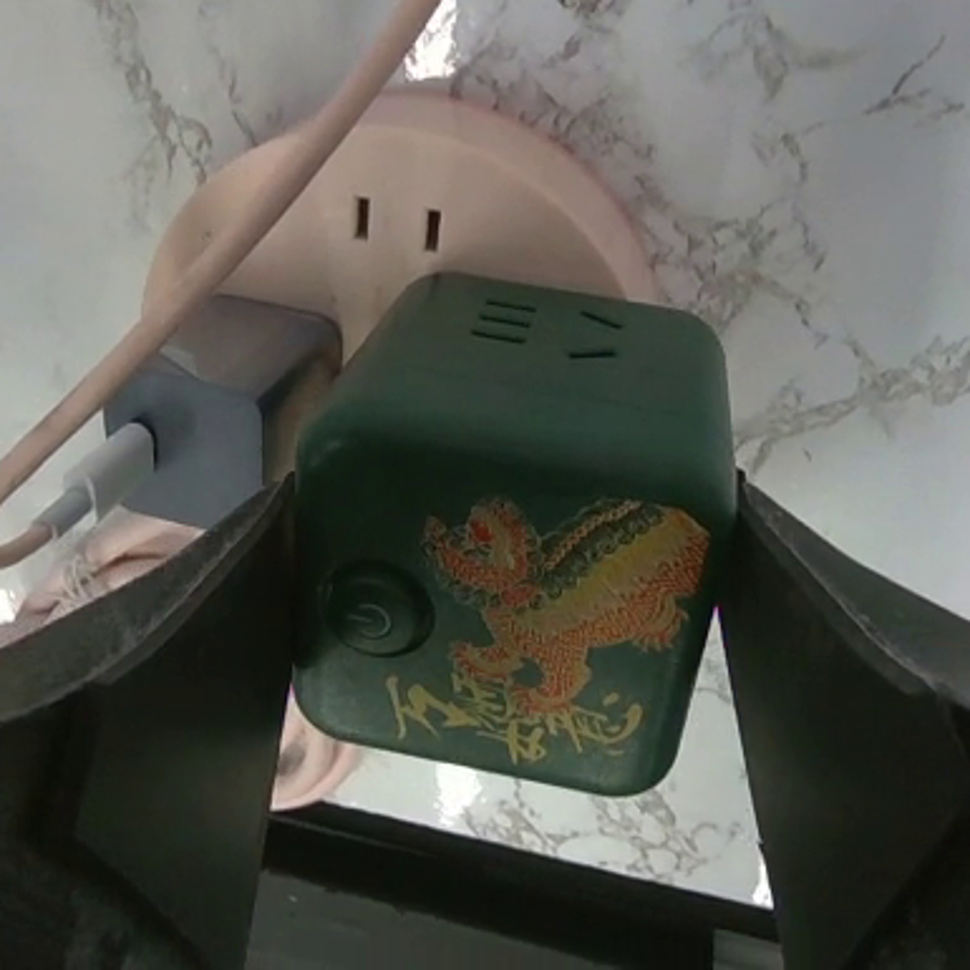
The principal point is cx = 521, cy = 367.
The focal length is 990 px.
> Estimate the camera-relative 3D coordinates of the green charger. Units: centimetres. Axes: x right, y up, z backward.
(-0.1, -1.1, -12.1)
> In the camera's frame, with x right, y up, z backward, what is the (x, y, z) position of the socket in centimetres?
(-1.4, 3.2, -17.0)
